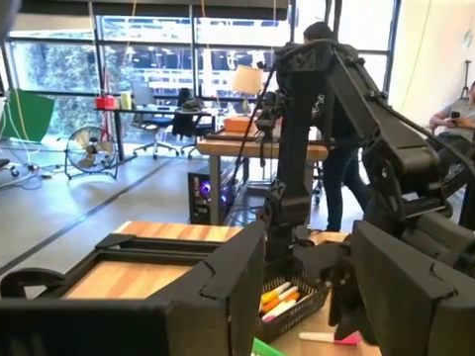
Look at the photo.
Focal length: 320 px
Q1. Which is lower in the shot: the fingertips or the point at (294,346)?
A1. the point at (294,346)

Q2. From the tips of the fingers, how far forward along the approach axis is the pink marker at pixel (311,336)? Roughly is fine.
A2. 11 inches

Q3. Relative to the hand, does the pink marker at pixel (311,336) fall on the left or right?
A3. right

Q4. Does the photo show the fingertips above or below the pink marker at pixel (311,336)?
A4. above

